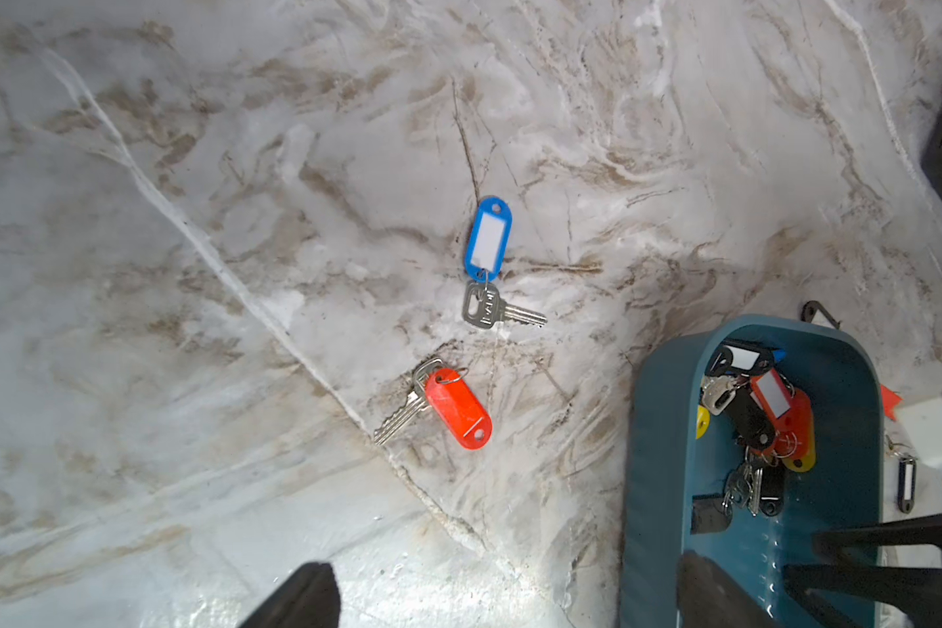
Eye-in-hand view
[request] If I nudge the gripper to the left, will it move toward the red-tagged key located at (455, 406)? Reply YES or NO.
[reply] YES
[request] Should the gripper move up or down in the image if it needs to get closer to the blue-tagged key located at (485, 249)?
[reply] Up
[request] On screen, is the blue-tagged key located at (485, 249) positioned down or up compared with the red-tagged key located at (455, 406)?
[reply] Up
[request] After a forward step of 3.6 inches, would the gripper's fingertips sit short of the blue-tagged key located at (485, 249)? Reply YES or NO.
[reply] YES
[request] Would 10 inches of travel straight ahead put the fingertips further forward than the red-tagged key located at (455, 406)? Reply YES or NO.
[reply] YES
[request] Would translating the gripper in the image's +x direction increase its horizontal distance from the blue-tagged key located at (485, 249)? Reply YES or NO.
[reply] YES
